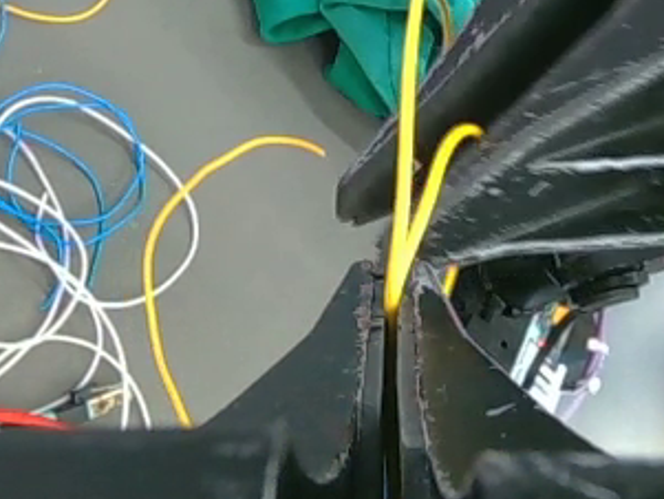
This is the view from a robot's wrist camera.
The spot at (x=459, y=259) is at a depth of 17.7 centimetres.
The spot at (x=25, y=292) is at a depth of 42.8 centimetres.
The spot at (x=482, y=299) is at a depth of 57.7 centimetres.
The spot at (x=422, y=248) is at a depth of 16.8 centimetres.
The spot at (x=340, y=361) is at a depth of 9.9 centimetres.
